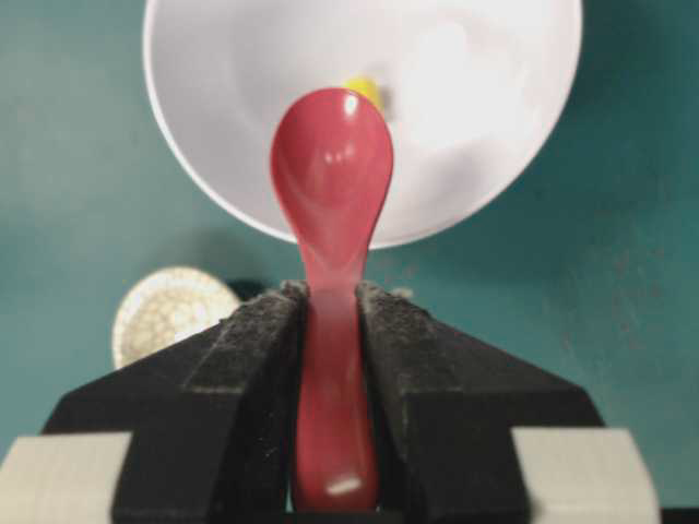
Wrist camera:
<question>What is the true 3D distance from point (575,472) to point (132,186)?
a: 20.6 cm
b: 29.2 cm</question>
<answer>b</answer>
<question>Give an estimate of the distance between point (428,475) and point (447,61).
a: 13.3 cm
b: 24.0 cm</question>
<answer>b</answer>
<question>Depth estimate for point (132,186), please.
a: 64.8 cm
b: 16.9 cm
c: 8.6 cm
d: 33.1 cm</question>
<answer>d</answer>
